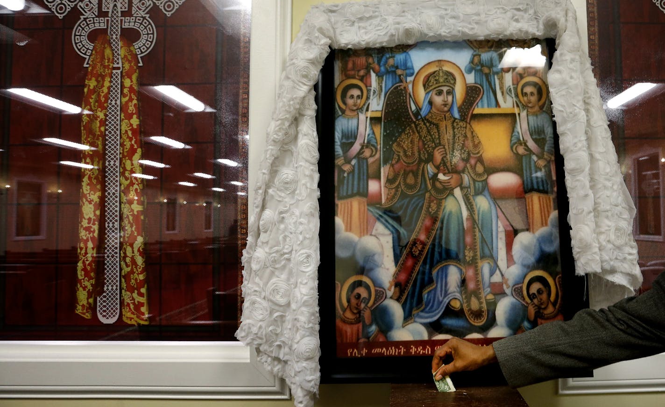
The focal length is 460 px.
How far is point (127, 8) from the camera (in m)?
1.367
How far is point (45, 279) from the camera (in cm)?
134.0
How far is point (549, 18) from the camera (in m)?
1.162
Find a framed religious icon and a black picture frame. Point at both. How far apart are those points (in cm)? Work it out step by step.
Framed religious icon: at (437, 204), depth ≈ 121.3 cm
Black picture frame: at (328, 273), depth ≈ 119.5 cm
Difference in the image plane ≈ 33.9 cm
Depth difference = 121.3 - 119.5 = 1.8 cm
Total distance = √(difference in the image plane² + depth difference²) = √(33.9² + 1.8²) = 33.9 cm
